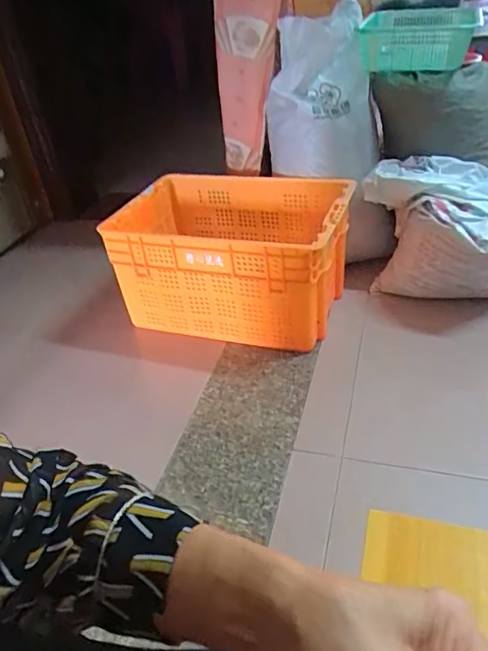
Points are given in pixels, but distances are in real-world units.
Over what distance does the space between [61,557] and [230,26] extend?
4.318 feet

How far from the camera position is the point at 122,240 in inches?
50.01

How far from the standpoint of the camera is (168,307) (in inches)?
53.96

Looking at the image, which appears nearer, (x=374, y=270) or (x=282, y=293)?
(x=282, y=293)

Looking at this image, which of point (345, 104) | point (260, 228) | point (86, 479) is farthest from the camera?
point (260, 228)

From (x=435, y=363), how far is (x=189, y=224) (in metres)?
0.874

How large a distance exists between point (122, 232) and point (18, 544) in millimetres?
1031

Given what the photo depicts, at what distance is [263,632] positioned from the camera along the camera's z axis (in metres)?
0.244

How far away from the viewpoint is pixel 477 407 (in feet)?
5.429

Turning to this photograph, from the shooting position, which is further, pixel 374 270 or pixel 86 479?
pixel 374 270

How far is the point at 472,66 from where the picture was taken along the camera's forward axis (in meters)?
1.392

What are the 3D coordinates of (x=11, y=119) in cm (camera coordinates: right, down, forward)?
(-84.7, -74.9, 188.2)

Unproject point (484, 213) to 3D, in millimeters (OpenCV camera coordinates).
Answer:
(604, -280, 1296)

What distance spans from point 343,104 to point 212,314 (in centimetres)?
63.9

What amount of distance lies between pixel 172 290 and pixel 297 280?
0.345 metres

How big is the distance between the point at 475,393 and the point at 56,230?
159.7 cm

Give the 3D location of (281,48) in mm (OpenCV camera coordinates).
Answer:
(96, -707, 1322)

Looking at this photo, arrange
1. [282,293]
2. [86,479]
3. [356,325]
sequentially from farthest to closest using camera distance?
[356,325]
[282,293]
[86,479]

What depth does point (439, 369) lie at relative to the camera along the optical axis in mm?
1623

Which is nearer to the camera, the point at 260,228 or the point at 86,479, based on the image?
the point at 86,479

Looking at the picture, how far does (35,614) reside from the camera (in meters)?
0.330

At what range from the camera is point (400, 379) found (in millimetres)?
1704

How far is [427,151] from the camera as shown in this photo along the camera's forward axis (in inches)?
60.48
